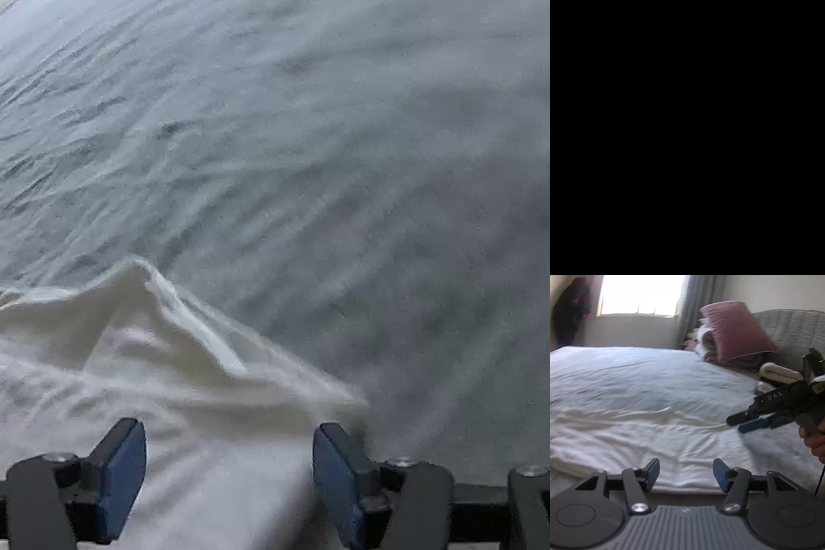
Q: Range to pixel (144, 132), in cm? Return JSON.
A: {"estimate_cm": 39.6}
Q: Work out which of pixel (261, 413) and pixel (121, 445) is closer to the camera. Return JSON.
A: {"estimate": "pixel (121, 445)"}
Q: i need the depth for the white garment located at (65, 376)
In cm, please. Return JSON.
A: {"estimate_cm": 24.4}
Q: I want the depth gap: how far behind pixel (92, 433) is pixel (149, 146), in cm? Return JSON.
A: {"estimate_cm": 16.1}
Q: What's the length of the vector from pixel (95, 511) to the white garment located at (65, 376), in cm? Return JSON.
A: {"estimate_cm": 17.2}
